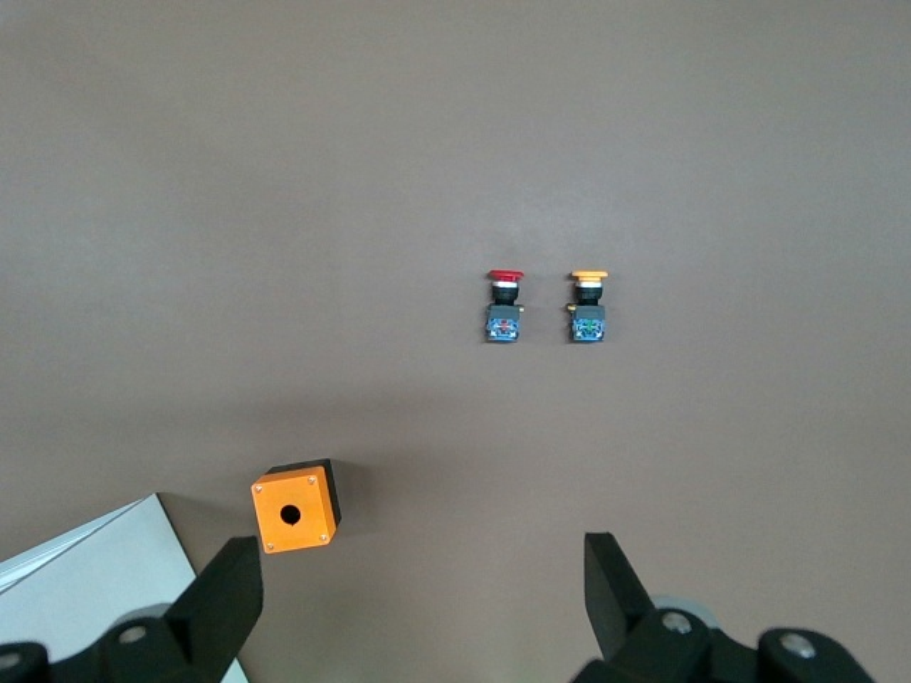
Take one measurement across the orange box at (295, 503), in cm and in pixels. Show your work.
Real span: about 8.8 cm
Opposite edges: (288, 465), (303, 546)
Span in the image = sqrt((303 - 288)^2 + (546 - 465)^2) = 82 px
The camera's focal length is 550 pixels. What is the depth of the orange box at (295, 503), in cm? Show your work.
Depth = focal length * real span / span in the image = 550 * 8.8 / 82 = 59.0 cm
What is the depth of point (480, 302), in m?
0.624
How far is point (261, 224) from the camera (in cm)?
61.8
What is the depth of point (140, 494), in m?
0.643
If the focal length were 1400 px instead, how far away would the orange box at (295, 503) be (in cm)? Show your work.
Depth = focal length * real span / span in the image = 1400 * 8.8 / 82 = 150.2 cm
